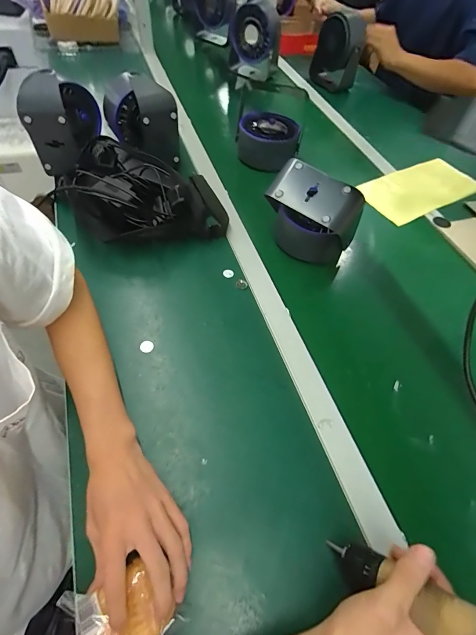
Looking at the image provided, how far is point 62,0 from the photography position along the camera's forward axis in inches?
38.80

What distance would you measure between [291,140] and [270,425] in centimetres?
61.7

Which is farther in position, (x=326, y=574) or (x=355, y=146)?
(x=355, y=146)

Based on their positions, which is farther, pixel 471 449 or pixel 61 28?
pixel 61 28

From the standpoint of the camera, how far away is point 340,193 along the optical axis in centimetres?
49.3

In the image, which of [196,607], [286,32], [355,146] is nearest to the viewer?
[196,607]

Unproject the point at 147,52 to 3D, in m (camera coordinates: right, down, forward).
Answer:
(-0.307, -0.902, 1.090)

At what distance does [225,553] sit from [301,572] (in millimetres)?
81

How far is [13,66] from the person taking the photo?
118.9 centimetres

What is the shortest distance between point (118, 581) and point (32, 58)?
5.361 ft

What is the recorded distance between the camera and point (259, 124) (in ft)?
2.561

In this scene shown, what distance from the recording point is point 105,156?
23.67 inches

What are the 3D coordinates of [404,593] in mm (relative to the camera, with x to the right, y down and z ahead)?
(132, 219, 254)

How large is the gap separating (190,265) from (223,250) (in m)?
0.072

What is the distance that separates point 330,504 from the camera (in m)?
0.368

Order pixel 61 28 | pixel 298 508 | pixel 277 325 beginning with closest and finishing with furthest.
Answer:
pixel 298 508 → pixel 277 325 → pixel 61 28

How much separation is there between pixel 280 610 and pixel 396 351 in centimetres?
35.7

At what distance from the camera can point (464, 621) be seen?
0.233 metres

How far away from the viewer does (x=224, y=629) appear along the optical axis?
0.982 ft

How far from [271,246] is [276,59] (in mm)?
841

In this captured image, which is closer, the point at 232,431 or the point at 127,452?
the point at 127,452

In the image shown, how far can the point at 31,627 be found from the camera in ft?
1.317

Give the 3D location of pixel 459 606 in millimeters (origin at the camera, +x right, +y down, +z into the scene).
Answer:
(167, 218, 242)
